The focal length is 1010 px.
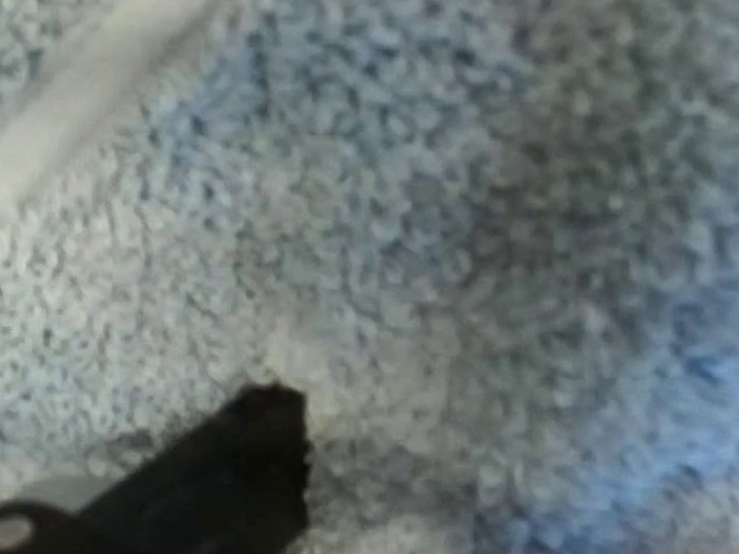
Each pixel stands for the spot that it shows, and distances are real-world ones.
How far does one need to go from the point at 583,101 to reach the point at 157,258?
59mm

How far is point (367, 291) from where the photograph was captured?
136 millimetres

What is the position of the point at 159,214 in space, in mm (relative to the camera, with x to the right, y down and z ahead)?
(-28, -8, 133)

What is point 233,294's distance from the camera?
0.14 metres

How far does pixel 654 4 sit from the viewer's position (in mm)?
117

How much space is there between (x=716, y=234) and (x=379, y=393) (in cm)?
4.9

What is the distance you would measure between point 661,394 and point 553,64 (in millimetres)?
46

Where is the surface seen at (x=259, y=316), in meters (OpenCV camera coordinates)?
(-0.015, 0.005, 0.140)

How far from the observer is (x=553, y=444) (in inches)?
5.40

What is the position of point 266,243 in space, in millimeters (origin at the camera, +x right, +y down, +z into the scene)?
(-14, -5, 136)

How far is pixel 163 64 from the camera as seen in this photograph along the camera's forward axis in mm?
126

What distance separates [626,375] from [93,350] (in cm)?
7.3

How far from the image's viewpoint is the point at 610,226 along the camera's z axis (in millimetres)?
128

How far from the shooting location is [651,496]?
0.459ft

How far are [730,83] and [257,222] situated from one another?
6.1 cm

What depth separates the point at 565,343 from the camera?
133 mm

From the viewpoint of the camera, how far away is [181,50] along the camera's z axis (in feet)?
0.41

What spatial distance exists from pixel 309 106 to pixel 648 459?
0.214 feet
